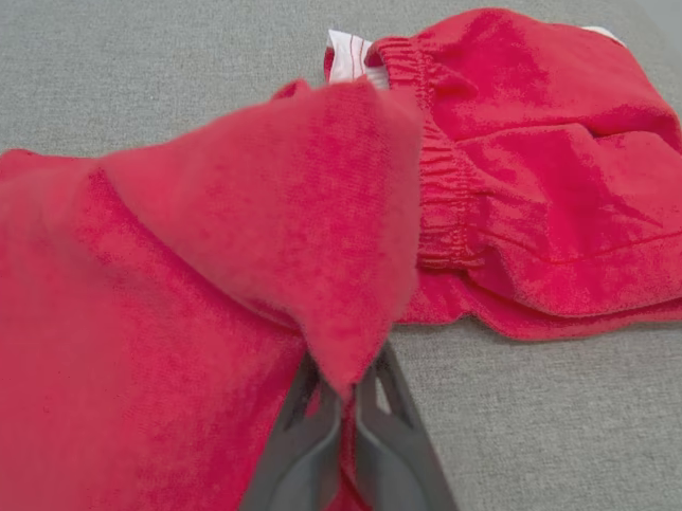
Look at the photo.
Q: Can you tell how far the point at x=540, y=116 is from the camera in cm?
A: 21.1 cm.
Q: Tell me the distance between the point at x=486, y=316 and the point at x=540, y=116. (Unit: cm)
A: Estimated: 8.4 cm.
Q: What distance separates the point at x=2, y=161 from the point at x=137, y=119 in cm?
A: approx 6.9 cm
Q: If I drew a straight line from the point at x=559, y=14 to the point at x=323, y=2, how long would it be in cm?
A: About 14.5 cm.
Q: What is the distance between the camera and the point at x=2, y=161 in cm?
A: Depth: 20.2 cm.
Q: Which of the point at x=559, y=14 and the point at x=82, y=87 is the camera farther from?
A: I'd go with the point at x=559, y=14.
